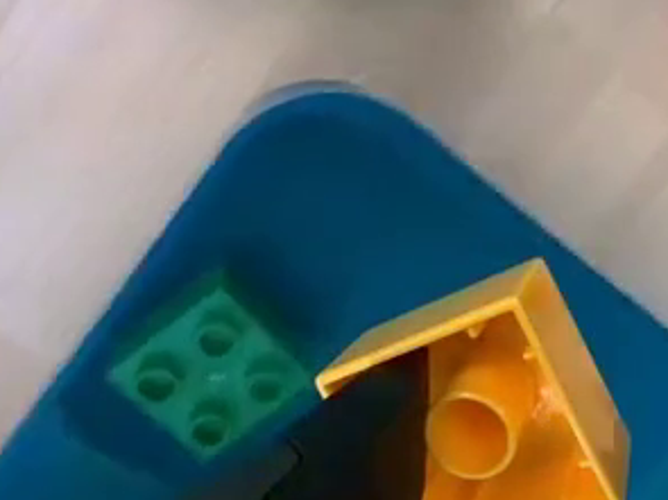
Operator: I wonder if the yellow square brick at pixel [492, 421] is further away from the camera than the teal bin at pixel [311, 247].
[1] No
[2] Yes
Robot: [1]
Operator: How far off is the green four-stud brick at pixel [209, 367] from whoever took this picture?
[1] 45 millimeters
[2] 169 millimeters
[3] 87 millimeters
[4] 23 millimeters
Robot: [2]
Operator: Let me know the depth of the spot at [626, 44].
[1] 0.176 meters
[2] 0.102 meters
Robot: [1]
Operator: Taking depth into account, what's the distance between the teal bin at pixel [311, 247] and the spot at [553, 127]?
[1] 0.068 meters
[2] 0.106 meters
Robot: [1]
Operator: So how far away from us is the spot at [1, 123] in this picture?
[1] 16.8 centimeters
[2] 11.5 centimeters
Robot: [1]
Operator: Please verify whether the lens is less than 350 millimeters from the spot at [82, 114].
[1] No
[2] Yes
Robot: [2]
